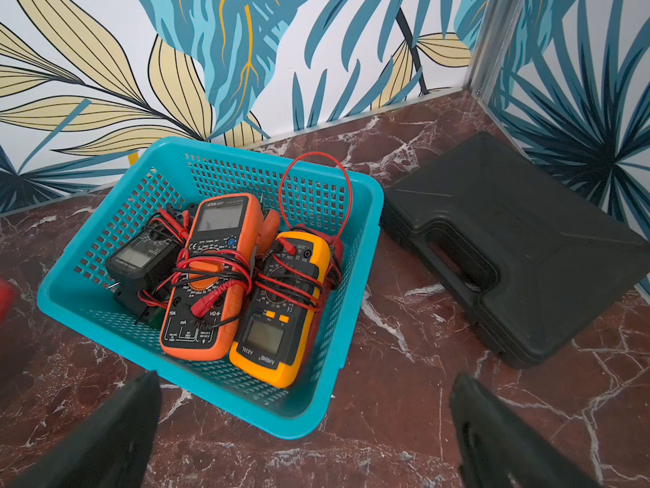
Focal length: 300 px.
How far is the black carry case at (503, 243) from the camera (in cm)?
35.7
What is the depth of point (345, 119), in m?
0.588
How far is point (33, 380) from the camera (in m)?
0.400
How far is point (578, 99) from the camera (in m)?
0.419
